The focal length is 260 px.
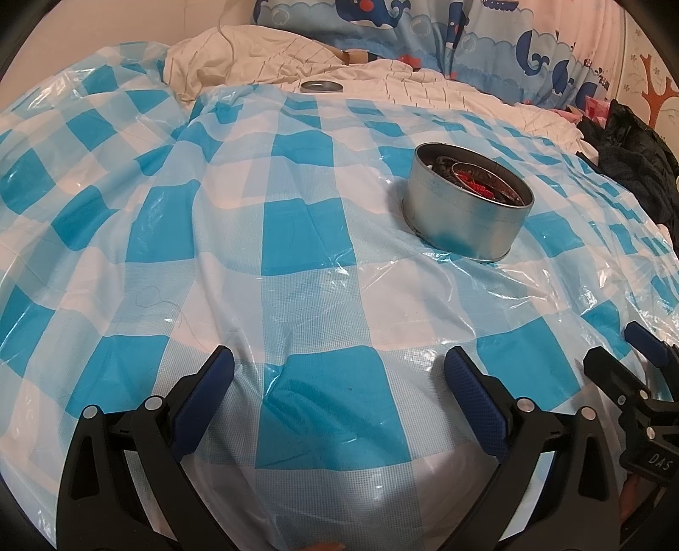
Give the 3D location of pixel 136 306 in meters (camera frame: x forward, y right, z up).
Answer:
(0.114, -0.113, -0.017)

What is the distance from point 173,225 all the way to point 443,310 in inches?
6.62

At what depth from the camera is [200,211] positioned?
0.143 metres

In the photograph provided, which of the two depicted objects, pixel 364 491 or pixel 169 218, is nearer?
pixel 364 491

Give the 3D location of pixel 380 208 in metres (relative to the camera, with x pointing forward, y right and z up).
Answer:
(0.185, 0.031, 0.049)

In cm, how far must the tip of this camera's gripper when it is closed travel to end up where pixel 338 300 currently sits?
2.3

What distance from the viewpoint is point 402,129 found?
0.312 metres

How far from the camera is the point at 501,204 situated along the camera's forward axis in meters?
0.131

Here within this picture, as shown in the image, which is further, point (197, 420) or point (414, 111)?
point (414, 111)

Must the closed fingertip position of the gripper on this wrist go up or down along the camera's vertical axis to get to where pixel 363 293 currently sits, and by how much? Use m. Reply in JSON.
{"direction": "up", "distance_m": 0.025}

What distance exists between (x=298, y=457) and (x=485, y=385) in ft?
0.232

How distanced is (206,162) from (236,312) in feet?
0.479

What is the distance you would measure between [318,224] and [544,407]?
0.173 meters

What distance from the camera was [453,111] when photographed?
0.417 meters

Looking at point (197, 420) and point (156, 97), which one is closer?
point (197, 420)

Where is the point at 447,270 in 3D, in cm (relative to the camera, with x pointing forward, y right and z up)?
(15.2, 6.9, 0.3)

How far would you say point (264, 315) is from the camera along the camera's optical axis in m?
0.126

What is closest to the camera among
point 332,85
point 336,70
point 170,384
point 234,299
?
point 170,384

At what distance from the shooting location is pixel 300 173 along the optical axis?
0.195 meters

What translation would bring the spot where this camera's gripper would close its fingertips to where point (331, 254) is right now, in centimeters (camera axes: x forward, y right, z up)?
(2.2, -0.3, 4.7)

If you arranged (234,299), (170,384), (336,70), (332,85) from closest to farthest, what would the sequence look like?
1. (170,384)
2. (234,299)
3. (332,85)
4. (336,70)

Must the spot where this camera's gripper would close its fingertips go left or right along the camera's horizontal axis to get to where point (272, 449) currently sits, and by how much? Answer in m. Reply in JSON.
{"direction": "left", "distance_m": 0.024}

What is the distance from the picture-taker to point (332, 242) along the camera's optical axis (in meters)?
0.157

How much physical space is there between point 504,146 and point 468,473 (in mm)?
483

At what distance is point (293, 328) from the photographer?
0.122 metres

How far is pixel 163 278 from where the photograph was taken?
127mm

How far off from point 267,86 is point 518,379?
0.475 metres
